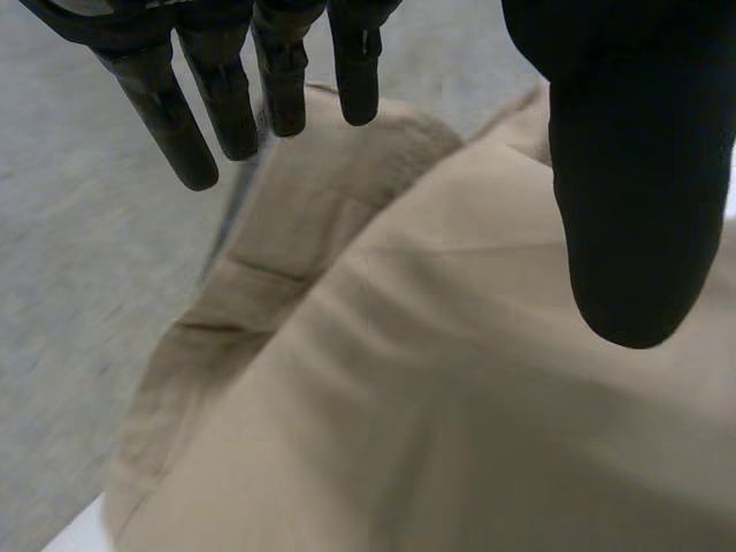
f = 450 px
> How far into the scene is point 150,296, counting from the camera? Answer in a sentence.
Measured from the camera, point 150,296 is 52.4 centimeters away.
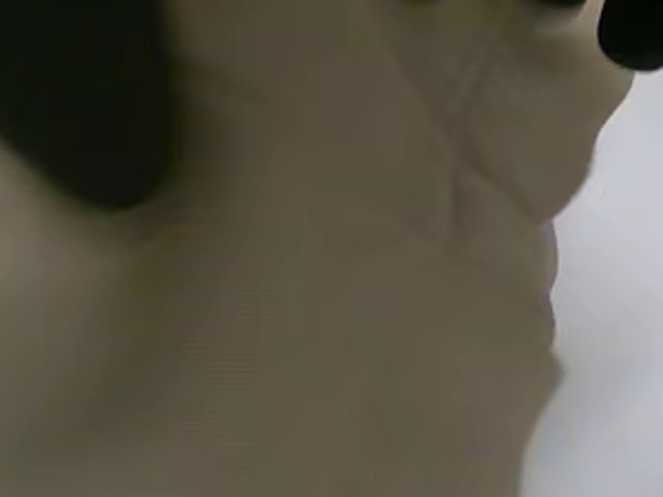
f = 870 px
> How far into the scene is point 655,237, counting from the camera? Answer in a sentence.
Measured from the camera, point 655,237 is 39.8 centimeters away.
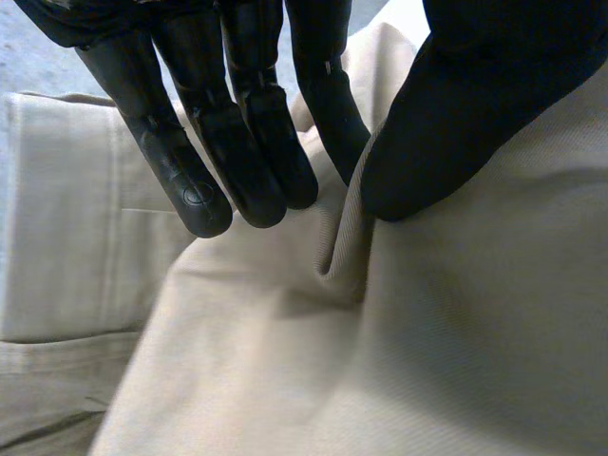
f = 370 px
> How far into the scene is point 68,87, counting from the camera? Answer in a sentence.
Measured from the camera, point 68,87 is 52.3 centimeters away.
